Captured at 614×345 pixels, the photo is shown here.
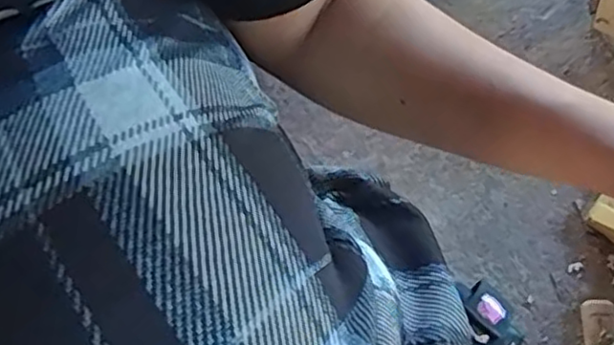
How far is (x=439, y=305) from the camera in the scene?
0.811ft

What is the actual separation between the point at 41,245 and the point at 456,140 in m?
0.218

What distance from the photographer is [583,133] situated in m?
0.282

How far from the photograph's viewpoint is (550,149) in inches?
11.65

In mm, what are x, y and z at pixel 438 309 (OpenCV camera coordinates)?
(51, 53, 245)

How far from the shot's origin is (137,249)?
0.162 metres

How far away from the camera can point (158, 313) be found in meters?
0.151

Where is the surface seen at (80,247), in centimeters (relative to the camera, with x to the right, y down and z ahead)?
(-4.9, 1.7, 16.1)

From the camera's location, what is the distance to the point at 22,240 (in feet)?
0.541

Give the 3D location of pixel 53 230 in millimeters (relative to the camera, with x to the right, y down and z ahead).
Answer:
(-56, 14, 166)

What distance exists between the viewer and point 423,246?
0.275 m

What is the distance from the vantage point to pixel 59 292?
15.2 cm

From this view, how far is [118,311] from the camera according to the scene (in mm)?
150
